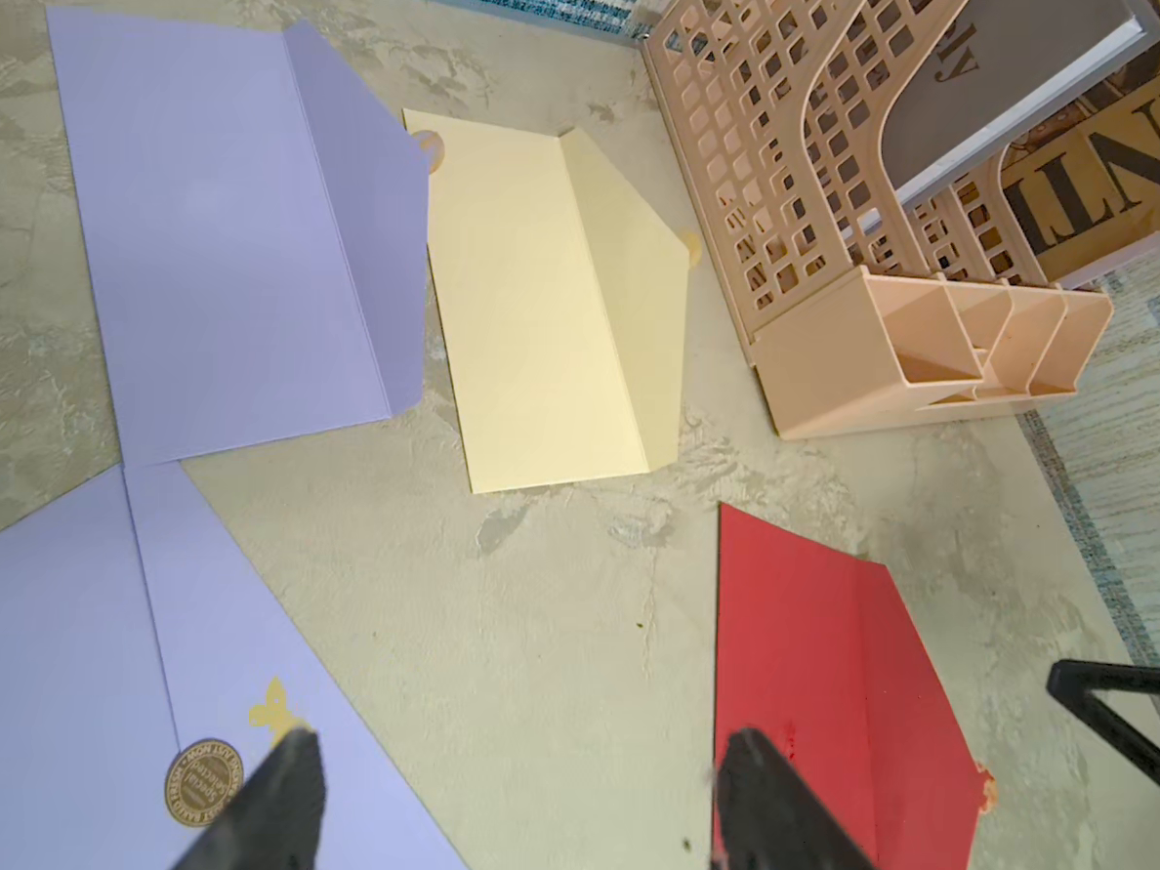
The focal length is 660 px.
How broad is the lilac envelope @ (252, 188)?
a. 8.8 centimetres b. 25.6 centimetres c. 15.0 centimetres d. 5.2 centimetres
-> c. 15.0 centimetres
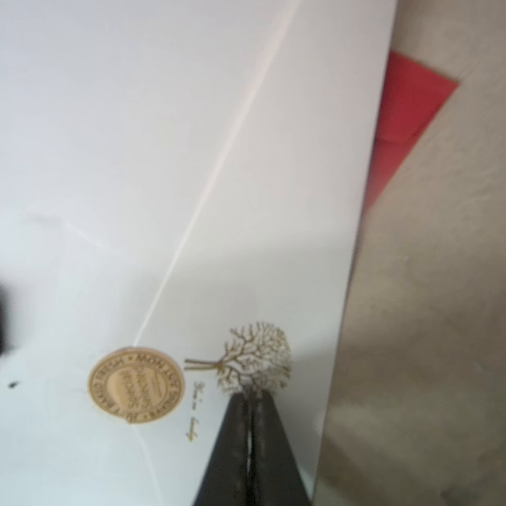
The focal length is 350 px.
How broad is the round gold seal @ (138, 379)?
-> 2.6 centimetres
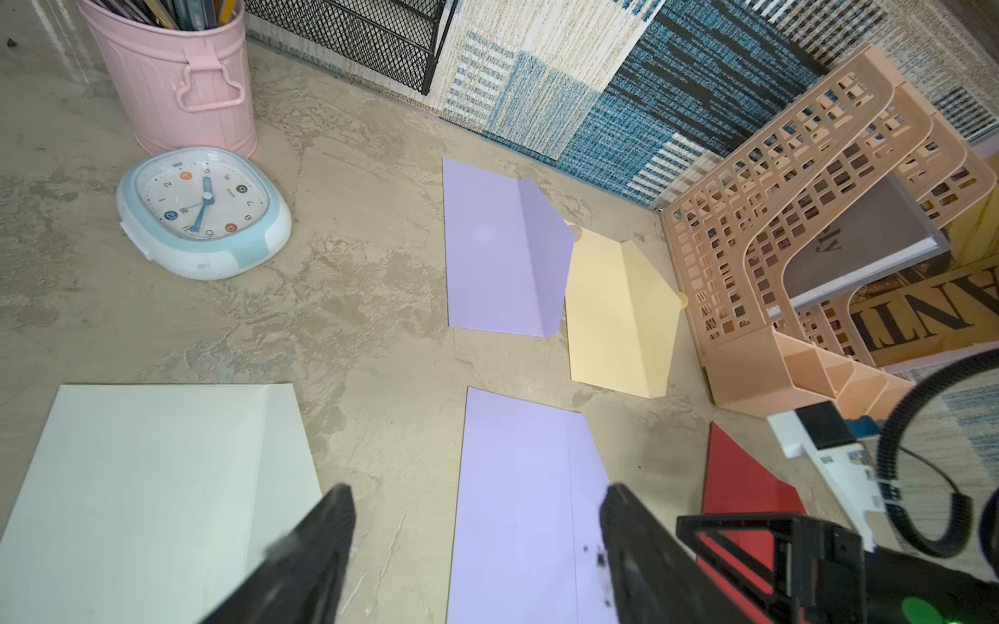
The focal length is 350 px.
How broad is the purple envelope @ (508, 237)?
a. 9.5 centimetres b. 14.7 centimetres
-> b. 14.7 centimetres
